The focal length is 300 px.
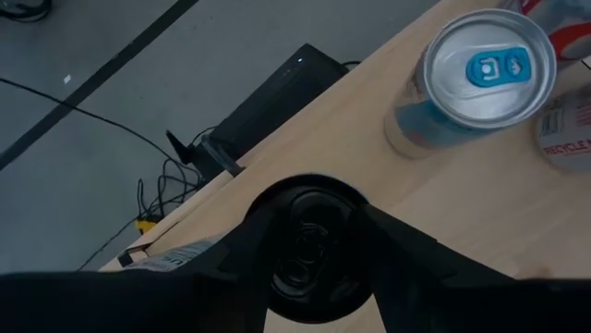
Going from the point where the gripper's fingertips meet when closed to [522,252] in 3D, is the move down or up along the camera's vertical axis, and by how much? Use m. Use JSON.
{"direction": "down", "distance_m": 0.048}

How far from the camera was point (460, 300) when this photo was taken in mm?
52

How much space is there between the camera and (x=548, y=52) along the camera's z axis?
0.122m

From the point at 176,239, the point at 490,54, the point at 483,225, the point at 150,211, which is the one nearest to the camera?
the point at 490,54

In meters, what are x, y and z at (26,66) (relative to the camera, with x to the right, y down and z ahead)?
(-1.318, -0.501, 1.440)

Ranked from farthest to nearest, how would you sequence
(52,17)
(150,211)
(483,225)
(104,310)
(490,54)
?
(52,17) → (150,211) → (483,225) → (490,54) → (104,310)

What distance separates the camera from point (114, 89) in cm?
136.4

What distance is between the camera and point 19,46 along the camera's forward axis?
57.12 inches

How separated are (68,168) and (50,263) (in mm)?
443

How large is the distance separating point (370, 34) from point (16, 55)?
1694mm

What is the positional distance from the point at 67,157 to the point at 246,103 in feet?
3.679

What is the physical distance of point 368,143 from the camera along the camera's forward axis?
25.8cm

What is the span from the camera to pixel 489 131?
127 millimetres

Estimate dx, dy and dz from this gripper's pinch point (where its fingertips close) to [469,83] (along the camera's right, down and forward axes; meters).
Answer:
(0.063, -0.055, 0.016)

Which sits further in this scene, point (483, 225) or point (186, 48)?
point (186, 48)

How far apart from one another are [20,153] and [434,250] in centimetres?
192.0

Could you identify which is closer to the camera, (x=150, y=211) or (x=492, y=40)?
(x=492, y=40)

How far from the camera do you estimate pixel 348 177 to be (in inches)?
10.23

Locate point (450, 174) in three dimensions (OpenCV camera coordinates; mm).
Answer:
(127, 4, 248)

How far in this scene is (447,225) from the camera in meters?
0.246

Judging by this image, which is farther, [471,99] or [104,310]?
[471,99]

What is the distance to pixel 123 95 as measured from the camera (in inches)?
53.40

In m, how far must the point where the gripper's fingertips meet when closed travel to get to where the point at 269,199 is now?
0.022

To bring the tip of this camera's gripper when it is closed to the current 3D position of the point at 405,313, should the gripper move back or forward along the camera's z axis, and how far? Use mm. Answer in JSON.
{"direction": "back", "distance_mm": 37}

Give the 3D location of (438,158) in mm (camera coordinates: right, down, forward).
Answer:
(118, -9, 250)

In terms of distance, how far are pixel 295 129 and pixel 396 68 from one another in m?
0.102

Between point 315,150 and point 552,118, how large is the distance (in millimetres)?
178
